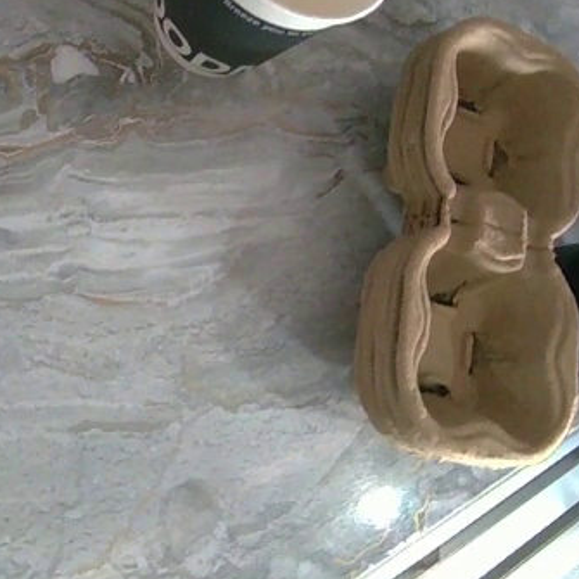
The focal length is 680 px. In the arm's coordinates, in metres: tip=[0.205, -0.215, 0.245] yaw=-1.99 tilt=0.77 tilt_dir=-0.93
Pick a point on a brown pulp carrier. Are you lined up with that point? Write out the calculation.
Brown pulp carrier: at (474, 263)
Going straight down, the gripper lands at: (52, 387)
Error right in the image ≈ 0.182 m
Error up in the image ≈ 0.057 m
Image right, in the arm's axes = (cos(yaw), sin(yaw)) = (cos(-1.99), sin(-1.99)) = (-0.407, -0.913)
Image up, in the arm's axes = (-sin(yaw), cos(yaw)) = (0.913, -0.407)
Move = error right · image right + error up · image up = 0.182 · (-0.407, -0.913) + 0.057 · (0.913, -0.407) = (-0.022, -0.189) m
New position = tip + move = (0.205, -0.215) + (-0.022, -0.189) = (0.183, -0.404) m
Length of the move = √((-0.022)² + (-0.189)²) = 0.190 m
Lined up (within 0.02 m)? 0.190 ≥ 0.02, so no
